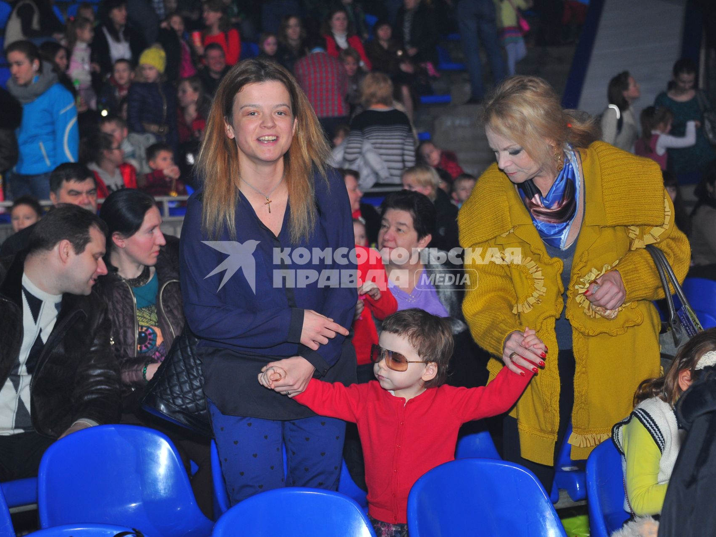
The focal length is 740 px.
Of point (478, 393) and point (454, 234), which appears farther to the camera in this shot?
point (454, 234)

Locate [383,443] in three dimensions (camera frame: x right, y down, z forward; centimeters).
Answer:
(8, 56, 239)

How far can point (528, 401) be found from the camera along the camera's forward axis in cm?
232

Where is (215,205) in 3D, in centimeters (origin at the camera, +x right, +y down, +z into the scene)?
(-38, -17, 199)

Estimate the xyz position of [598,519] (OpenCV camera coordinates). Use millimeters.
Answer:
(647, 676, 2000)

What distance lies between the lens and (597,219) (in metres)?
2.20

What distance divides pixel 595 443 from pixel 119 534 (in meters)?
1.41

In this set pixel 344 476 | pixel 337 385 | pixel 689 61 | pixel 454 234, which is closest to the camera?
pixel 337 385

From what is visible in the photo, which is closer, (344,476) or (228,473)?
(228,473)

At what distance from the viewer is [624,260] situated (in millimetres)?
2223

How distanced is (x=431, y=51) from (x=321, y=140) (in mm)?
7200

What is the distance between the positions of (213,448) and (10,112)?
4141 millimetres

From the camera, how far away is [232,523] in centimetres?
182

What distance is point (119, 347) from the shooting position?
3.22 metres

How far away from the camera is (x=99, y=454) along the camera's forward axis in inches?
91.9

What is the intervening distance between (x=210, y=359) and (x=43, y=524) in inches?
29.5

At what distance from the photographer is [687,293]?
4366 millimetres

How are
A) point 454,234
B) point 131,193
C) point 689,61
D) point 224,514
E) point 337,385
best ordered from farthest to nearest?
point 689,61, point 454,234, point 131,193, point 337,385, point 224,514

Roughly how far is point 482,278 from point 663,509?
39.6 inches

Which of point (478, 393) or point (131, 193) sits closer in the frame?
point (478, 393)

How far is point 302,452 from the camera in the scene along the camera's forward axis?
210 centimetres

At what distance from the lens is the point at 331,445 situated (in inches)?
83.9

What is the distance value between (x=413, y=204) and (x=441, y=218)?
1.10 m
